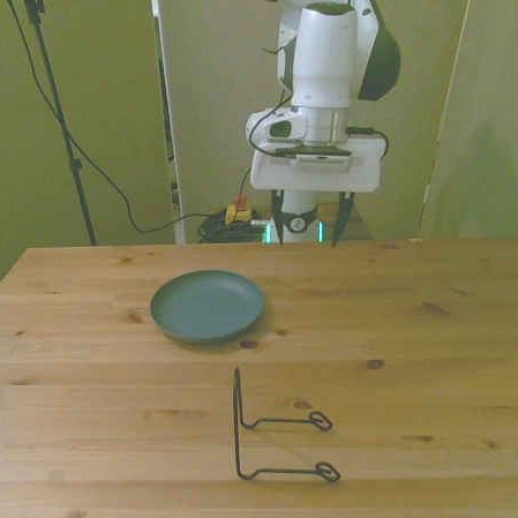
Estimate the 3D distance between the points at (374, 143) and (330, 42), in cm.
16.1
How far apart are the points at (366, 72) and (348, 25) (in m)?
0.105
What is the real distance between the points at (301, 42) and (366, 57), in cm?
12.4
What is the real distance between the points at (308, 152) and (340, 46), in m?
0.145
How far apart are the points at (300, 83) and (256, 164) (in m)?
0.128
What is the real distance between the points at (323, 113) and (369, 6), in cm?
26.0
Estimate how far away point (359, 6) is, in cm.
74.3
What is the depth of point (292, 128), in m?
0.652
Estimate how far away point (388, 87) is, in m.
0.704
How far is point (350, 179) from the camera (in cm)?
69.6
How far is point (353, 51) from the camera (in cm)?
60.9
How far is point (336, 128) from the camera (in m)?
0.644
